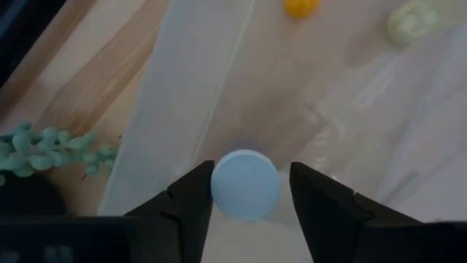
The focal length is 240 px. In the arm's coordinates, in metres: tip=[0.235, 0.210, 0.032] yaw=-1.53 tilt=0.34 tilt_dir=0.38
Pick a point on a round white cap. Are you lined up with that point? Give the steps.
Round white cap: pixel (245, 185)
Spot straight below the gripper: (257, 175)
Offset right in the image ≈ -0.003 m
Offset up in the image ≈ 0.001 m
Image right, in the arm's axes = (cos(yaw), sin(yaw)) = (cos(-1.53), sin(-1.53)) = (0.041, -0.999)
Image up, in the arm's axes = (-sin(yaw), cos(yaw)) = (0.999, 0.041)
Move = offset right * image right + offset up * image up = -0.003 * (0.041, -0.999) + 0.001 * (0.999, 0.041) = (0.001, 0.003) m
New position = tip + move = (0.235, 0.210) + (0.001, 0.003) = (0.236, 0.213) m
Distance to move = sqrt(0.001^2 + 0.003^2) = 0.003 m
Lined up (within 0.02 m)? 0.003 < 0.02, so yes
